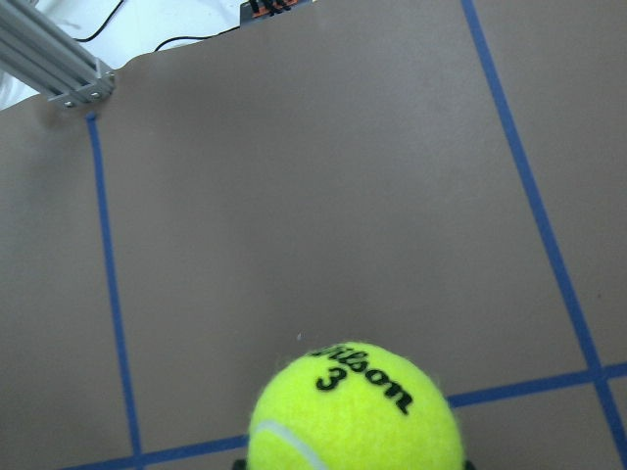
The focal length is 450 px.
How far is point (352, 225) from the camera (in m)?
0.43
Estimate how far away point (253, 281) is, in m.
0.45
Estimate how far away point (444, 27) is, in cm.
43.7
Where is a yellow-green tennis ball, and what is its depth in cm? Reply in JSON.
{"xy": [351, 406], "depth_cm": 12.5}
